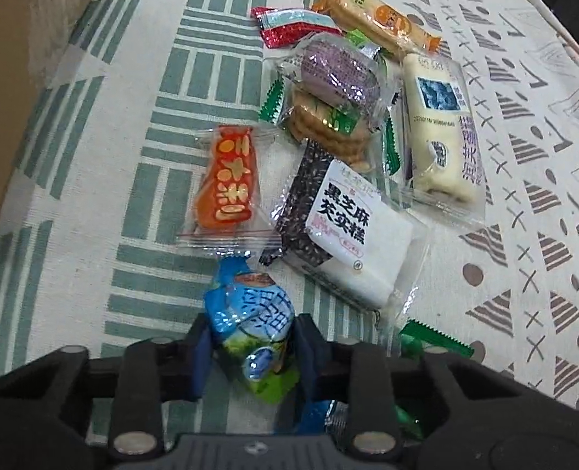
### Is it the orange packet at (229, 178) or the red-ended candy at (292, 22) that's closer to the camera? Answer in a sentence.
Looking at the orange packet at (229, 178) and the red-ended candy at (292, 22), the camera sits closer to the orange packet.

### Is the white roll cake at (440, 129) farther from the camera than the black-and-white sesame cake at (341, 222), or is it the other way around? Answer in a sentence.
Measured from the camera, the farther of the white roll cake at (440, 129) and the black-and-white sesame cake at (341, 222) is the white roll cake.

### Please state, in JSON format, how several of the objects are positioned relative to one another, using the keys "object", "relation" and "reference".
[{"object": "wrapped snacks", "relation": "on", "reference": "patterned cloth"}, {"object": "purple wrapped item", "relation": "next to", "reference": "brown round wrapped item"}, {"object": "orange-red packet", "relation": "next to", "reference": "black-and-white packet"}, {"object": "shiny blue wrapper", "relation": "next to", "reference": "black gripper"}]

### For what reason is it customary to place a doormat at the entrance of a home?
A doormat allows people to wipe dirt and moisture from their shoes before entering.

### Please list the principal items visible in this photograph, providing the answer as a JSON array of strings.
["patterned cloth", "red packet", "orange-brown packet", "purple item in clear wrapping", "brown round item in green-edged wrapping", "white bar in clear wrapping with a blue label", "orange-red packet", "black-and-white packet with Chinese characters", "shiny blue wrapper", "green wrapper", "black gripper"]

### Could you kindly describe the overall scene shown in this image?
An assortment of individually wrapped snacks is spread over a surface covered with a patterned cloth bearing green-grey stripes and leafy vines. The wrappers come in many colours, including red, orange, purple, white, black, blue and green. Dark gripper parts extend across the bottom of the view, close to a shiny blue wrapper.

